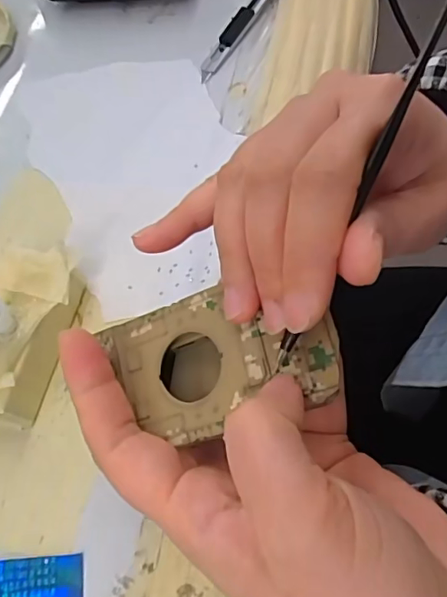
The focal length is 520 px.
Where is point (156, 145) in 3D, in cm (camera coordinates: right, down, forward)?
(-4.1, -9.8, 32.9)

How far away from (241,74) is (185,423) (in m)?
0.251

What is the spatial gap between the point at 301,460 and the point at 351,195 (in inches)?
2.85

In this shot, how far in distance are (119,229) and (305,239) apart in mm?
186

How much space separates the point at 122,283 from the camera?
0.289m

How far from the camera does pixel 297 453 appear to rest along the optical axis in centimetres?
13.3

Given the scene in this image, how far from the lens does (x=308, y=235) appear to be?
0.142 m

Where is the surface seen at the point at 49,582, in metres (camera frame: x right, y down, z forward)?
(-0.074, 0.123, 0.236)

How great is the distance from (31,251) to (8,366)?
58 mm

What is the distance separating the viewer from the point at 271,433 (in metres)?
0.137

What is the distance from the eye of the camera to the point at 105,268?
295mm

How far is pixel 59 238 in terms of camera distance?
0.305m

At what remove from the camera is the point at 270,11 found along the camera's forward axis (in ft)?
1.169

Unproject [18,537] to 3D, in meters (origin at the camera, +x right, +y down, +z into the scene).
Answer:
(-0.090, 0.106, 0.244)

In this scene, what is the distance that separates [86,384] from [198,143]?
0.642ft

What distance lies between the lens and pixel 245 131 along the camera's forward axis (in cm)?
32.2

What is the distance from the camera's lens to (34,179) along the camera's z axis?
0.322m
